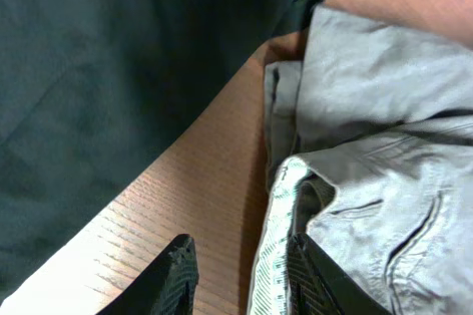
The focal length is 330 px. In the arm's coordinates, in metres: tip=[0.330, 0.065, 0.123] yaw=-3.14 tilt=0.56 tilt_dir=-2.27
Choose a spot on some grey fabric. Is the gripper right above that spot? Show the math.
Grey fabric: at (395, 69)
Going straight down, the gripper lands at: (166, 176)
Error right in the image ≈ 0.171 m
Error up in the image ≈ 0.080 m
Image right, in the arm's axes = (cos(yaw), sin(yaw)) = (cos(-3.14), sin(-3.14)) = (-1.000, -0.002)
Image up, in the arm's axes = (-sin(yaw), cos(yaw)) = (0.002, -1.000)
Move = error right × image right + error up × image up = 0.171 × (-1.000, -0.002) + 0.080 × (0.002, -1.000) = (-0.171, -0.080) m
Target = tip + move = (0.330, 0.065) + (-0.171, -0.080) = (0.159, -0.015) m
Length of the move = √((-0.171)² + (-0.080)²) = 0.189 m
Lined up (within 0.02 m)? 0.189 ≥ 0.02, so no
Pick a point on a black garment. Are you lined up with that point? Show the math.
Black garment: at (85, 47)
Going straight down, the gripper lands at: (166, 176)
Error right in the image ≈ -0.048 m
Error up in the image ≈ 0.079 m
Image right, in the arm's axes = (cos(yaw), sin(yaw)) = (cos(-3.14), sin(-3.14)) = (-1.000, -0.002)
Image up, in the arm's axes = (-sin(yaw), cos(yaw)) = (0.002, -1.000)
Move = error right × image right + error up × image up = -0.048 × (-1.000, -0.002) + 0.079 × (0.002, -1.000) = (0.048, -0.079) m
Target = tip + move = (0.330, 0.065) + (0.048, -0.079) = (0.378, -0.014) m
Length of the move = √(0.048² + (-0.079)²) = 0.092 m
Lined up (within 0.02 m)? 0.092 ≥ 0.02, so no
